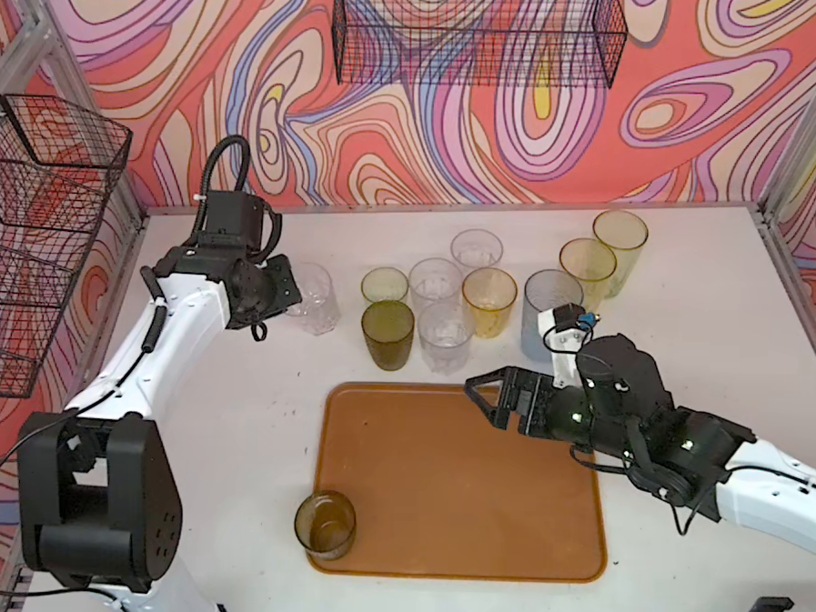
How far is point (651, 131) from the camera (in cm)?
115.3
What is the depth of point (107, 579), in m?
0.480
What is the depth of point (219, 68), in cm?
104.6
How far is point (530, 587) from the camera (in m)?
0.831
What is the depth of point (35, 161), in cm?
90.4
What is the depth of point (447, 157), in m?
1.196
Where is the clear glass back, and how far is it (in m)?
(473, 248), 1.125 m
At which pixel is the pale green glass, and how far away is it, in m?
(378, 285), 1.038 m
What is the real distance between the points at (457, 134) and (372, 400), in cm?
48.2
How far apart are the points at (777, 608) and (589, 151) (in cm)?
75.3
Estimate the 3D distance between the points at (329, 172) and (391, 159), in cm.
11.6
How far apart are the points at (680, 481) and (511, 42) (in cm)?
71.0
